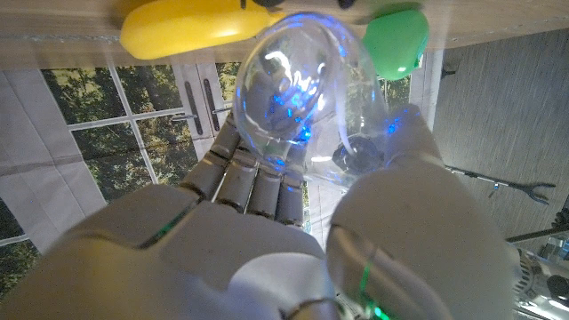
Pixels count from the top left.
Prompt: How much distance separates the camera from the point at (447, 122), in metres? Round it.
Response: About 1.70 m.

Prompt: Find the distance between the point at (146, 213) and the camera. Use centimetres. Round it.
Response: About 6 cm.

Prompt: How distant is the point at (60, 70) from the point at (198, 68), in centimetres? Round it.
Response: About 26 cm.

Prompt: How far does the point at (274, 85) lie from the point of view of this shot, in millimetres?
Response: About 103 mm.

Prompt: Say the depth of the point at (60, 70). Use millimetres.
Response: About 403 mm.

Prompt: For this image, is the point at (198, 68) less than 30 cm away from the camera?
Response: No.

